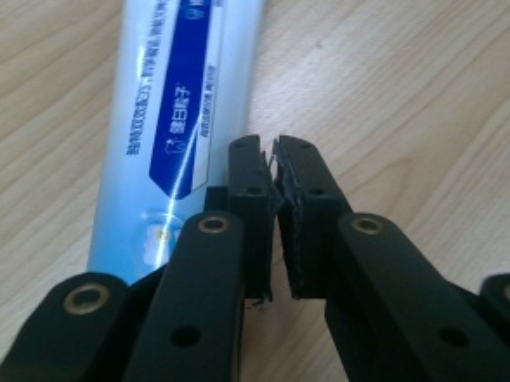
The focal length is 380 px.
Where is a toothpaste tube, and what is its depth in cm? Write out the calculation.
Position in the image: (195, 4)
Edges: (111, 113), (243, 131)
Span in pixels = sqrt((243 - 111)**2 + (131 - 113)**2) = 133 px
Physical span ~ 4.0 cm
Distance from the camera = focal length * physical span / span in pixels = 380 * 4.0 / 133 = 11.4 cm
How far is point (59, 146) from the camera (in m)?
0.129
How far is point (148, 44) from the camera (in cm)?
11.5
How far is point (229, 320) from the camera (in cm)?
5.3
